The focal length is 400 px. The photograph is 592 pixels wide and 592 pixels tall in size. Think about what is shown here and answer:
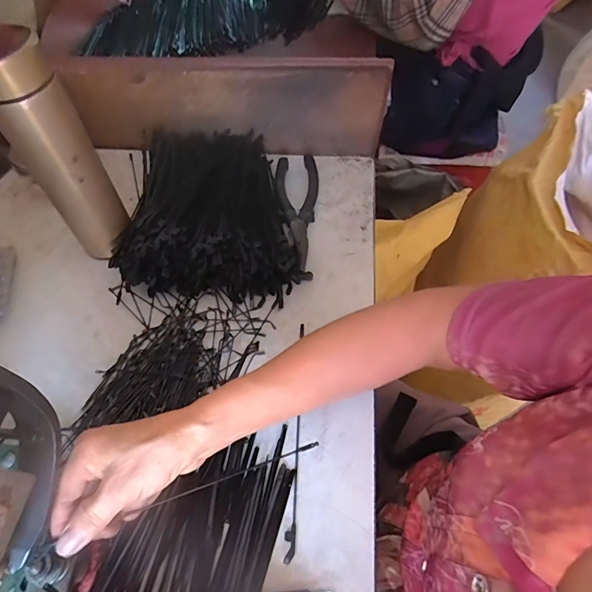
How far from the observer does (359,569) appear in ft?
0.984

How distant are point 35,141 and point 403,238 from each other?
0.516 meters

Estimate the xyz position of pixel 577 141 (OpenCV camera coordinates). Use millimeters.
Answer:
(478, -262, 729)

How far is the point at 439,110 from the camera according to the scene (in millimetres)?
855

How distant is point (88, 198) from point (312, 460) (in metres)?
0.333

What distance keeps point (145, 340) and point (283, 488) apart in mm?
198

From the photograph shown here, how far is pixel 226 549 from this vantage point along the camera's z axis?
30.1 centimetres

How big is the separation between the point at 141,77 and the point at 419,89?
21.41 inches

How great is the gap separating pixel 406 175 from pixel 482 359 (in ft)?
1.822

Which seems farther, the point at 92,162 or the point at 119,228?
the point at 119,228

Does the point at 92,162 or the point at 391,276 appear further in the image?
the point at 391,276

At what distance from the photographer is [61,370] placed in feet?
1.240

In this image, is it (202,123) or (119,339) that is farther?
(202,123)

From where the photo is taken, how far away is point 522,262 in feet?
2.043

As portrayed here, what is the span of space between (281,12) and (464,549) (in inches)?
32.60

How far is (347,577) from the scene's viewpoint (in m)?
0.297

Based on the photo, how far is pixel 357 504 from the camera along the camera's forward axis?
0.323m

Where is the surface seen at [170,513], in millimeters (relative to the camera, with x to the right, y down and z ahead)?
(-102, 175, 311)

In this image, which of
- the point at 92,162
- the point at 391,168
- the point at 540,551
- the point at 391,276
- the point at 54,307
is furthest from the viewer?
the point at 391,168

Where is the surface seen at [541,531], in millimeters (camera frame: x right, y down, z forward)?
(121, 117, 203)

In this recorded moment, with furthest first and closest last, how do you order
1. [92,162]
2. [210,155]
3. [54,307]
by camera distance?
[210,155] > [54,307] > [92,162]

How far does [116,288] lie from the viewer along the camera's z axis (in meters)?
0.436

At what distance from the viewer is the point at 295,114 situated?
0.506m
